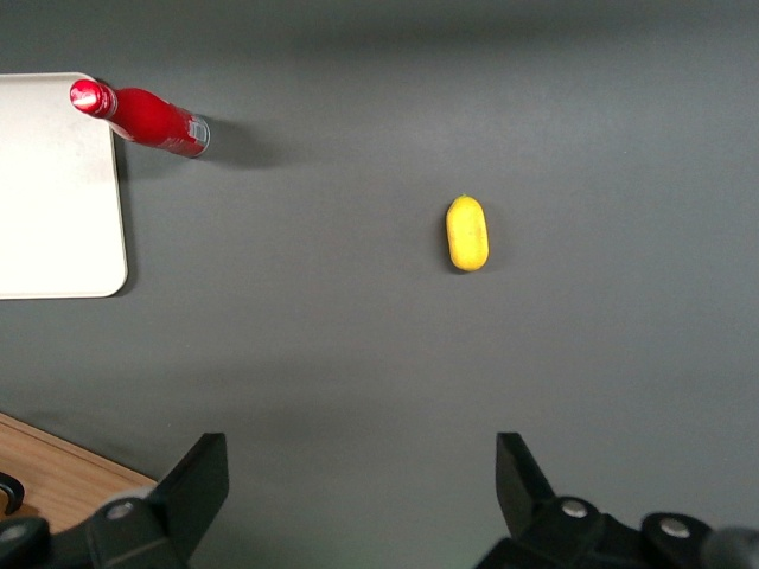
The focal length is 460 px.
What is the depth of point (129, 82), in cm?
53.6
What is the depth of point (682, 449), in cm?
60.0
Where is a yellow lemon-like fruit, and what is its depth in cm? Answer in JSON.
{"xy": [466, 234], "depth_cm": 51.8}
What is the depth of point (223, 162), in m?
0.549
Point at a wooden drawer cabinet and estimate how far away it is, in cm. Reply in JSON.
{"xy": [59, 475], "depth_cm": 57.5}
